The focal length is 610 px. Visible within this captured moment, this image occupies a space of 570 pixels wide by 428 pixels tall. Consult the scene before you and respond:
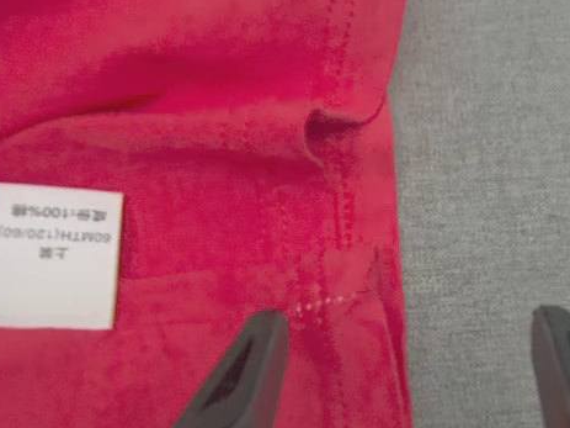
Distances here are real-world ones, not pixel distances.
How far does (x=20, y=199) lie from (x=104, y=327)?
3.2cm

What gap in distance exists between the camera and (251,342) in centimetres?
9.7

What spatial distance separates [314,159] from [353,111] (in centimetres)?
1.7

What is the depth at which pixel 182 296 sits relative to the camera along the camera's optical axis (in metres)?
0.135

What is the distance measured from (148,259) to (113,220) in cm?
1.1

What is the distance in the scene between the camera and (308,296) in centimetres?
13.1

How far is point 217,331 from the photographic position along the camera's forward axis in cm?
13.1

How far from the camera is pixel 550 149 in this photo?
0.145 meters

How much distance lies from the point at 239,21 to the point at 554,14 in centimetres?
8.5

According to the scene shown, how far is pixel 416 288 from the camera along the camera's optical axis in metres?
0.136

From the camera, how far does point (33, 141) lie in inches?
5.67

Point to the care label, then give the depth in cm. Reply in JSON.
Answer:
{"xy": [48, 255], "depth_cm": 13.6}

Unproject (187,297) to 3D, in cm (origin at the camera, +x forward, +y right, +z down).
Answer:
(13.5, -2.0, 1.8)

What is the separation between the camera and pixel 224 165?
14.0 centimetres

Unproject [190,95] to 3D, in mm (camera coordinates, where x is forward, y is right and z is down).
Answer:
(146, -20, -26)
